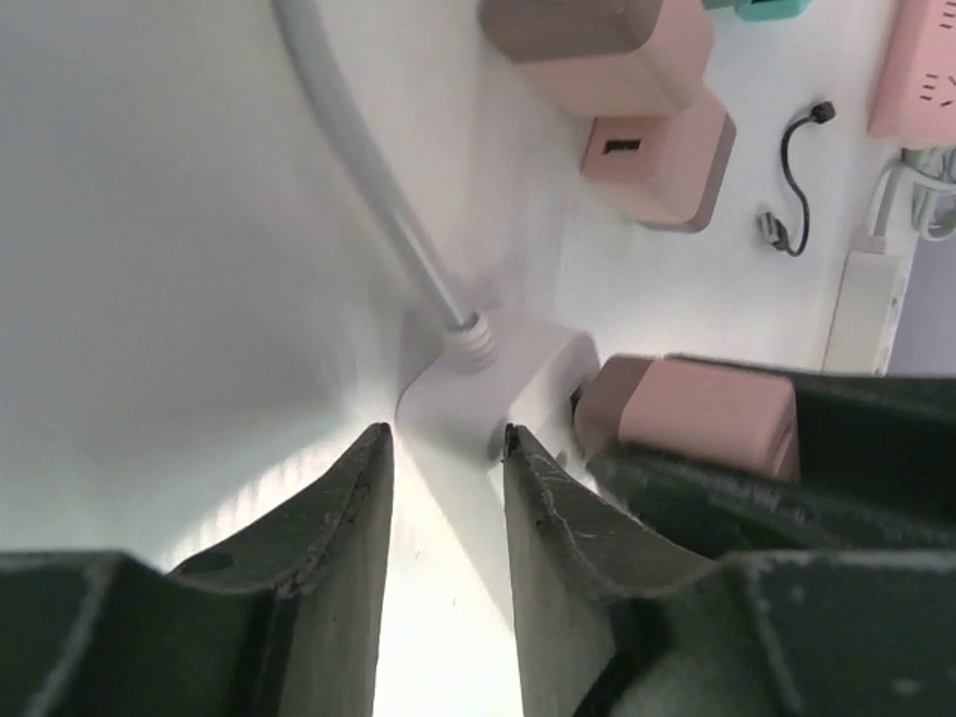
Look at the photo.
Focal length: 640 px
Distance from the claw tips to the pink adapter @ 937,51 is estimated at 42.2 cm.
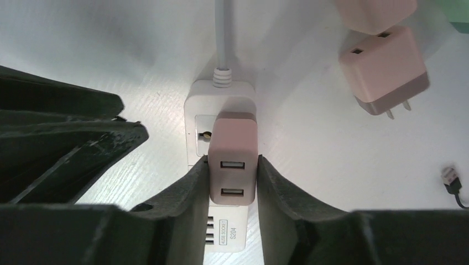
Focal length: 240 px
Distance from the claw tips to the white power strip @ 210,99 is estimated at 4.1 cm.
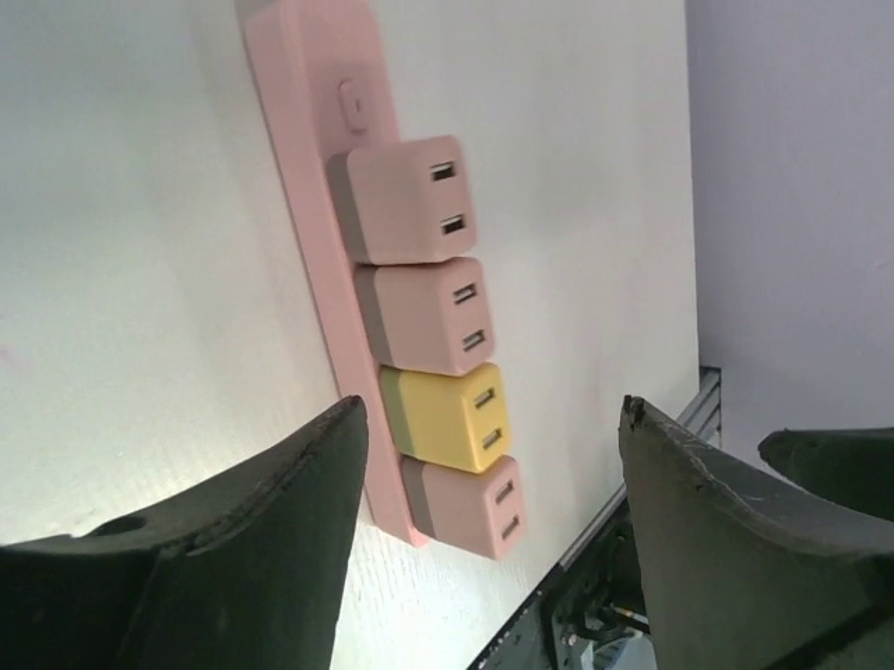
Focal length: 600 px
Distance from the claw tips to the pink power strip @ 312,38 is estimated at 15.0 cm.
